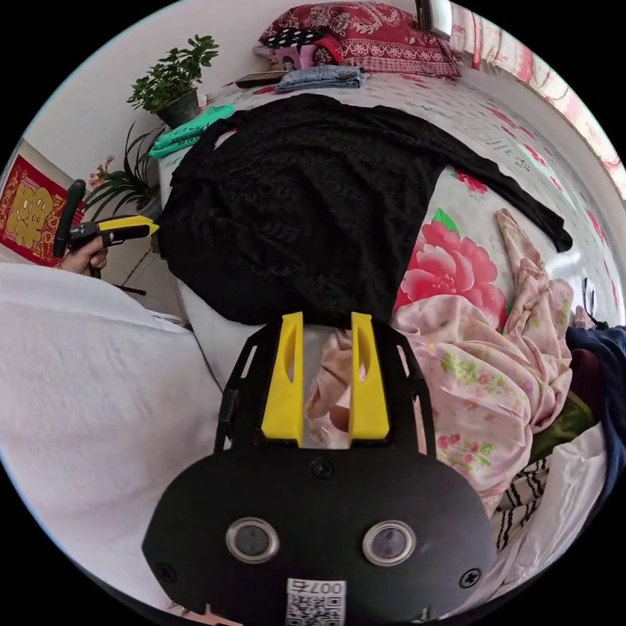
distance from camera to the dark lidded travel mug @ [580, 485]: dark lidded travel mug not visible
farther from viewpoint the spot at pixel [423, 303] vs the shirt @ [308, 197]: the shirt @ [308, 197]
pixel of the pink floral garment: [479, 382]
